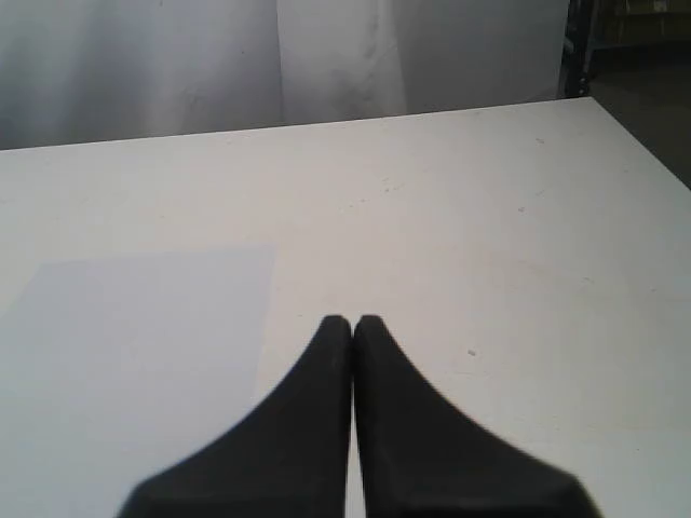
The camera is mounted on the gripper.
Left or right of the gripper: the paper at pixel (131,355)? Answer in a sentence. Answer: It's left for the paper.
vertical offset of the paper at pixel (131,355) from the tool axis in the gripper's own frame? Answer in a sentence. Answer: You'd move 13.2 cm down.
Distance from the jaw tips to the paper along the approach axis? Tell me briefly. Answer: About 21.7 cm, forward only.
